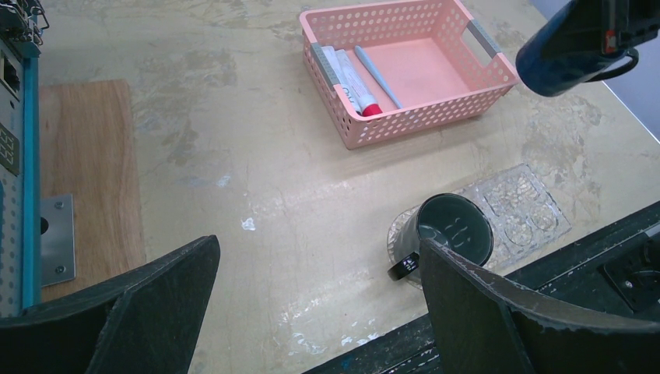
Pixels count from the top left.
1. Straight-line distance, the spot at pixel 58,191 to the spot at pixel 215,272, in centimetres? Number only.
36.1
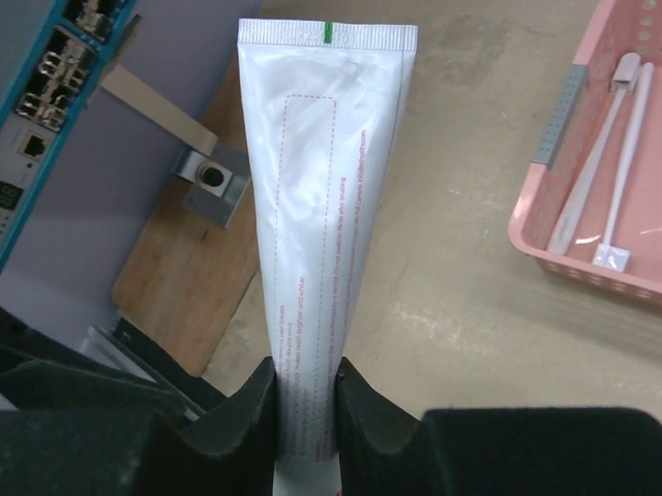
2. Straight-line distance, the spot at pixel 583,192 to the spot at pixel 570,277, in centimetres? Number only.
7.2
